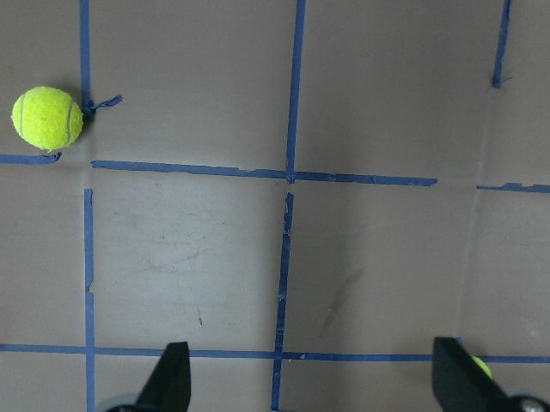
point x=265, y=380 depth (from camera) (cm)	52.9
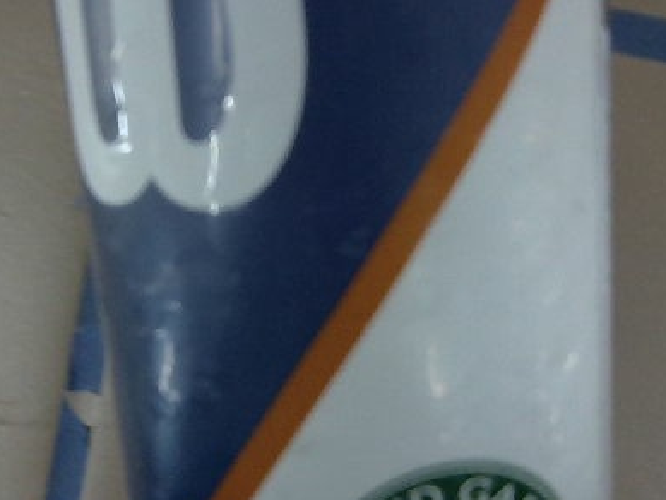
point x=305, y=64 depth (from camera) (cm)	9.5
